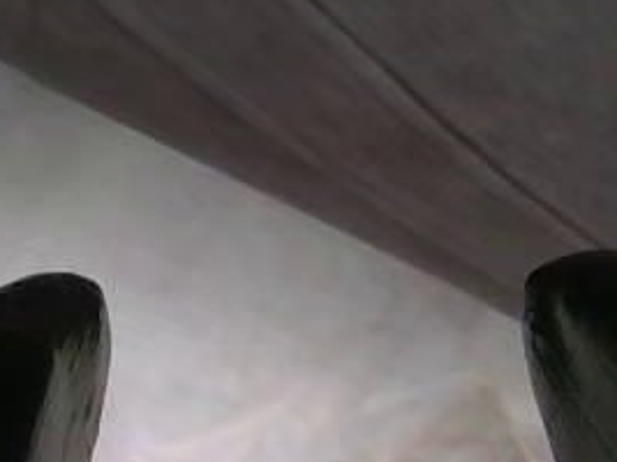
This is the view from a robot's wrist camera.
1. Distance from the spot at pixel (x=329, y=51) to the spot at pixel (x=604, y=209)? Answer in inches. Roughly is fine. Format: JSON
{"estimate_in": 4}
2. how far away is the spot at pixel (x=153, y=428) from the camera in this shot
Answer in inches. Roughly is fine. Format: JSON
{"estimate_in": 25}
3. 60 in — is the spot at pixel (x=405, y=426) closer than that to the camera? Format: JSON
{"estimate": true}
4. Need the farther of the spot at pixel (x=21, y=252) and the spot at pixel (x=509, y=79) from the camera. Format: JSON
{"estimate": "spot at pixel (x=21, y=252)"}
5. What's the distance to the spot at pixel (x=604, y=209) from the camera position? Answer in inches. Roughly is fine. Format: JSON
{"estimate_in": 11}
6. Now find how far the spot at pixel (x=509, y=79) is from the spot at pixel (x=153, y=428). Answer in inches. Roughly is fine. Format: JSON
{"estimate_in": 18}
